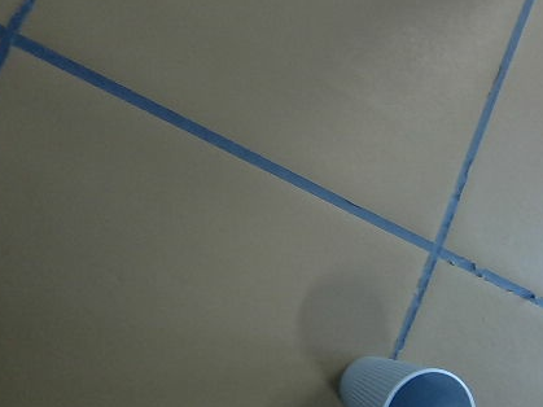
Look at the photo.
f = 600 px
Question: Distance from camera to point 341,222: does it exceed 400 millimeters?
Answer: yes

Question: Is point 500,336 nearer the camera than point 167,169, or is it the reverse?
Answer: point 167,169

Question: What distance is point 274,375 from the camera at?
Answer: around 519 millimeters

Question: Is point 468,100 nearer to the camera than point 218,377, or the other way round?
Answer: point 218,377

